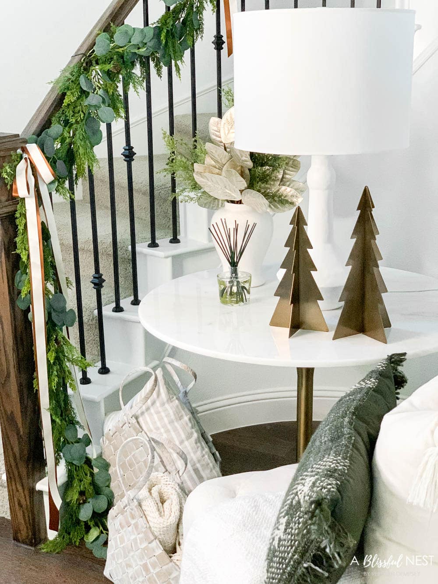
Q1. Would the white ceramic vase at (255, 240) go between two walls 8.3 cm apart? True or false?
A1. false

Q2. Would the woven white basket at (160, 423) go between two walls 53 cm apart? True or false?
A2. true

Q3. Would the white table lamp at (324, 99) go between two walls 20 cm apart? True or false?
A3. false

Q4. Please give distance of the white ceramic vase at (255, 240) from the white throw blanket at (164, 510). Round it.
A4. 70 cm or so.

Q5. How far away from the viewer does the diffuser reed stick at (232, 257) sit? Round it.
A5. Maybe 231 cm.

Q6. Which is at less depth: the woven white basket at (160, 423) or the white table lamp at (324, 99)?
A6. The white table lamp is nearer the lens.

